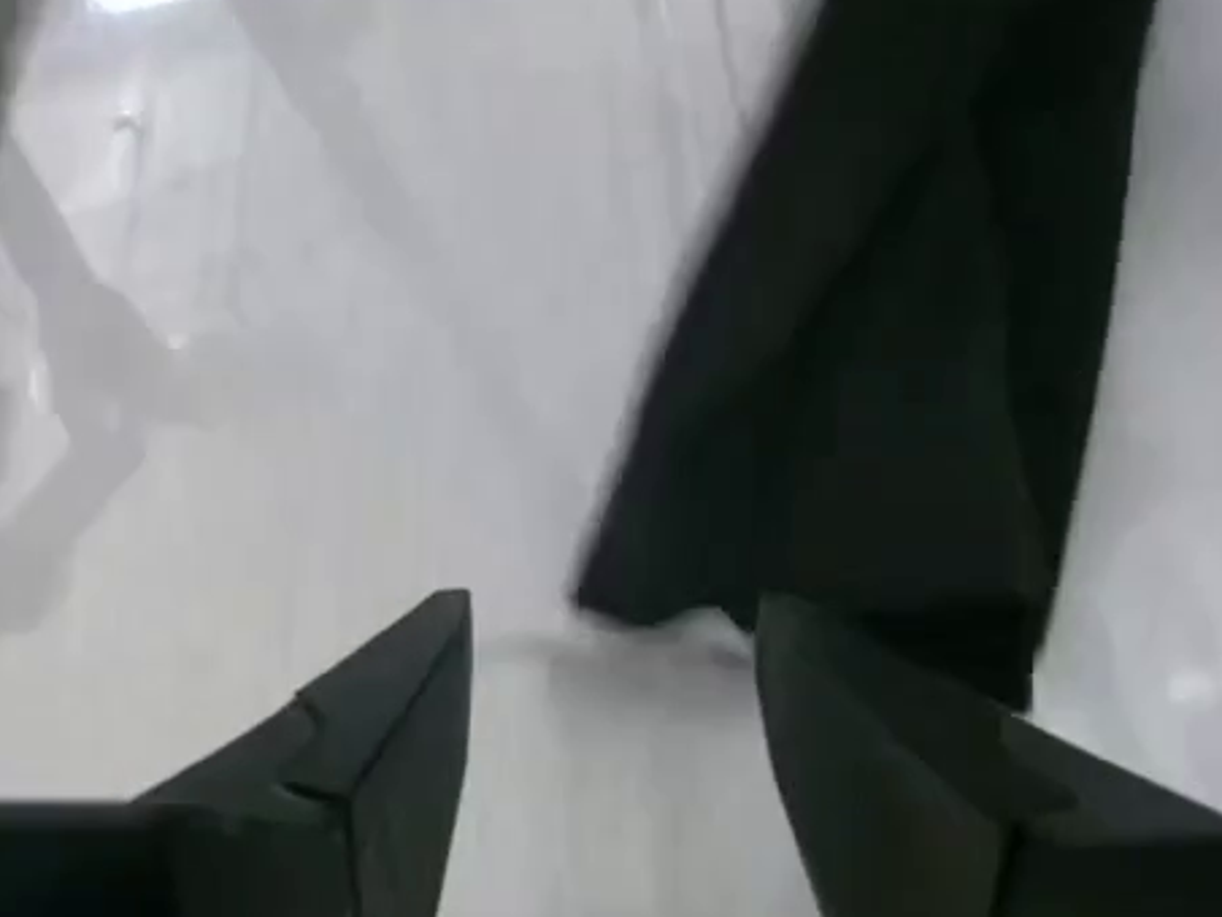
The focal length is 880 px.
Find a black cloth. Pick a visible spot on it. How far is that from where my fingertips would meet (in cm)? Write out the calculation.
Where the fingertips would meet: pixel (617, 621), depth ≈ 10.9 cm
Black cloth: pixel (850, 469), depth ≈ 17.5 cm
Ahead = object depth - fingertip depth = 17.5 - 10.9 = 6.6 cm
Right of the fingertips ≈ 5.3 cm
Down from the fingertips ≈ -1.9 cm
Total distance = √(ahead² + right² + down²) = √(6.6² + 5.3² + (-1.9)²) = 8.7 cm
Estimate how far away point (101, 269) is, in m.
0.275
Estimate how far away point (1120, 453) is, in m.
0.162
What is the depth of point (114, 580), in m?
0.222
